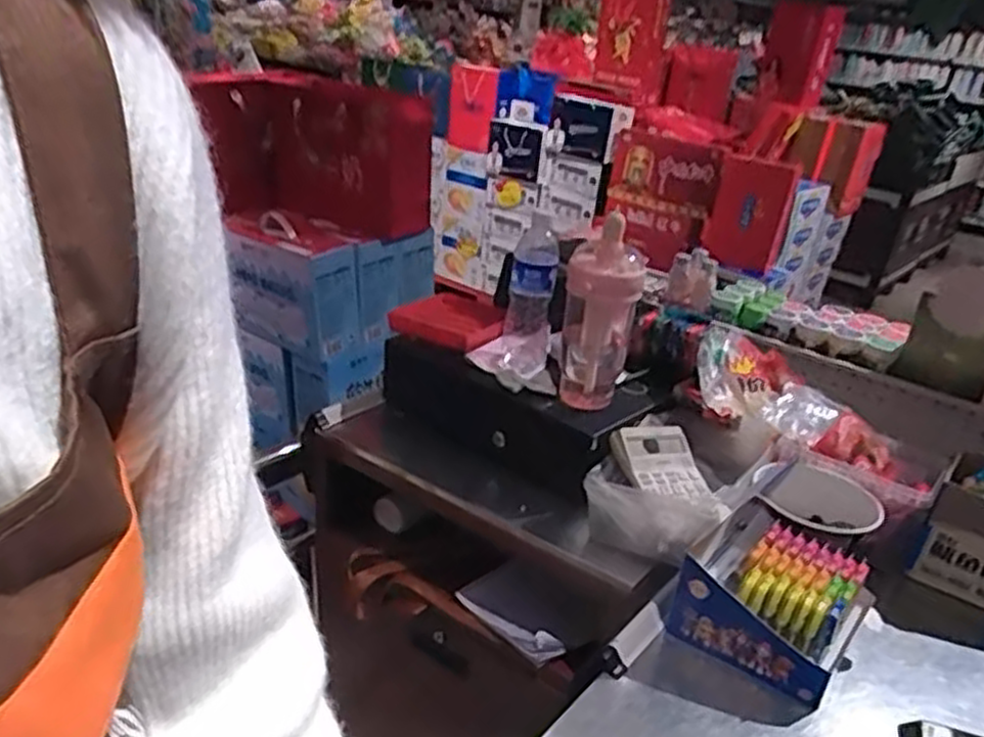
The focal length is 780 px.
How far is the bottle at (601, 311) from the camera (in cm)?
103.2
